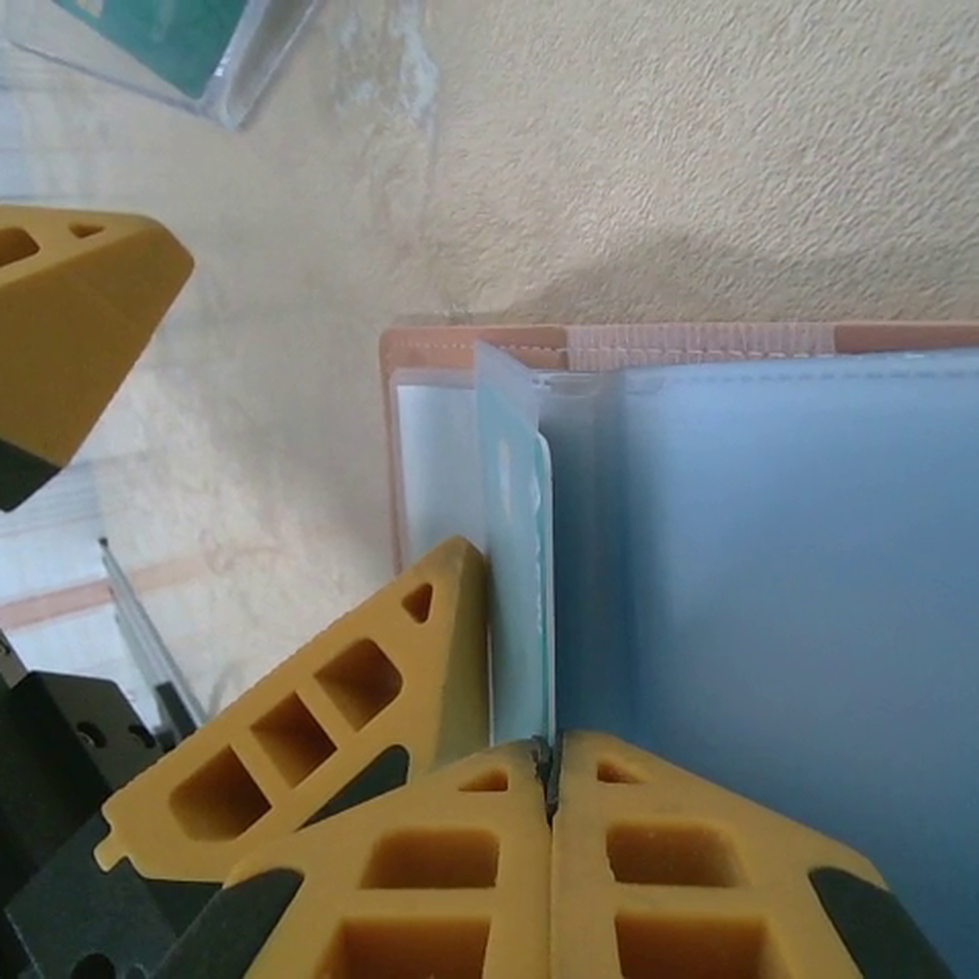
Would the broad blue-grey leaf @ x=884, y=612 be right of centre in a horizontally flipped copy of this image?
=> no
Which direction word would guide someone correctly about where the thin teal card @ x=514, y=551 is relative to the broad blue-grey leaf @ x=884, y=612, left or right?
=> left
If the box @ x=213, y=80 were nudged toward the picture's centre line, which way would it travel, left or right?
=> right
